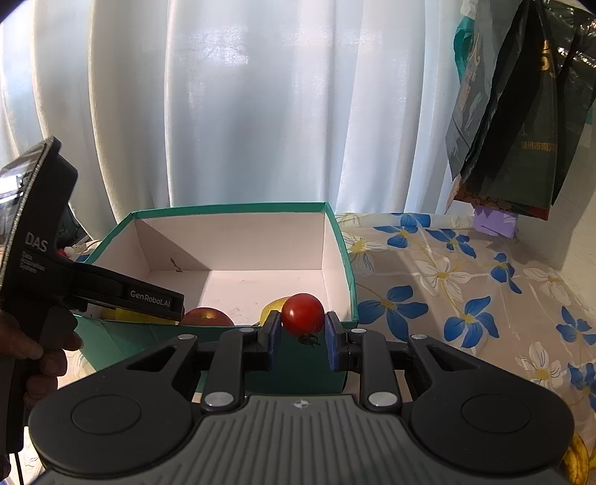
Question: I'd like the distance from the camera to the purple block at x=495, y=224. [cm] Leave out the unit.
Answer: 36.9

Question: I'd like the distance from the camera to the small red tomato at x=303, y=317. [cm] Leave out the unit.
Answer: 13.5

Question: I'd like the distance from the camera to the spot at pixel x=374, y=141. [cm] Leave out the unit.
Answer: 48.9

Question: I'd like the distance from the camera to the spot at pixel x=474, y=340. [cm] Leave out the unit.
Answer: 27.6

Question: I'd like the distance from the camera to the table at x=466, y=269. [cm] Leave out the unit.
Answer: 40.6

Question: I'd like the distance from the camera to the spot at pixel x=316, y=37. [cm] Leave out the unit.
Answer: 37.7

